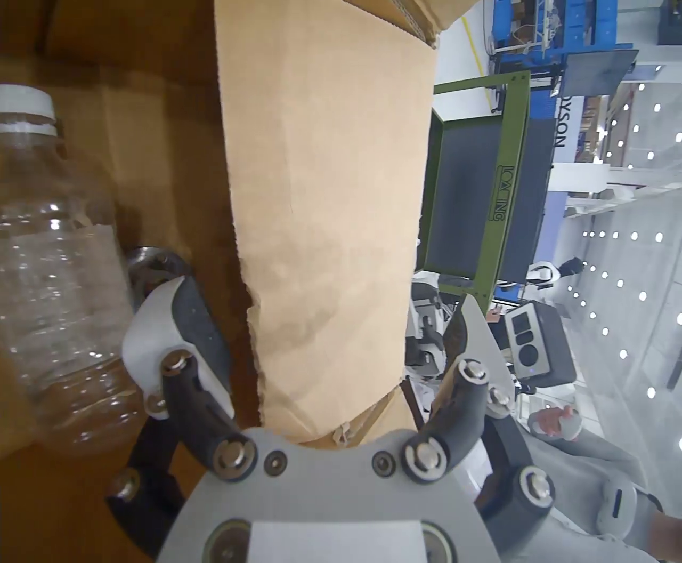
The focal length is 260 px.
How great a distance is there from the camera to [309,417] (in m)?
0.152

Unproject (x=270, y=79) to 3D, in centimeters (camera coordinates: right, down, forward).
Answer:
(-2.5, -8.4, 10.1)

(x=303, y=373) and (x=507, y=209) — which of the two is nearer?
(x=303, y=373)

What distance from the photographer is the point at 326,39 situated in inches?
4.13

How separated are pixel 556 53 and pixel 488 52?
3.289 feet

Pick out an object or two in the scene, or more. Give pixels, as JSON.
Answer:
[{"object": "white cap", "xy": [25, 103]}]

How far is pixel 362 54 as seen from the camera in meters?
0.115

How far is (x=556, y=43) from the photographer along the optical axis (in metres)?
3.235

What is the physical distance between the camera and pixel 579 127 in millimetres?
4343

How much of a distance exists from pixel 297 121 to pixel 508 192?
829 millimetres

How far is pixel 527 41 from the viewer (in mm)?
3427

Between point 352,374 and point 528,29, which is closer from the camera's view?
point 352,374

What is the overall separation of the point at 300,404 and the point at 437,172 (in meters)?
1.247

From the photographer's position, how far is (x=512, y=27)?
137.60 inches

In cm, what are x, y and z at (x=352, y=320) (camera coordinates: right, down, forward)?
(1.3, 2.2, 15.7)

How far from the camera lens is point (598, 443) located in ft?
2.338

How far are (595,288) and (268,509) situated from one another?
27.254 ft

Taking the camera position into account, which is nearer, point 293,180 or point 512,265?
point 293,180
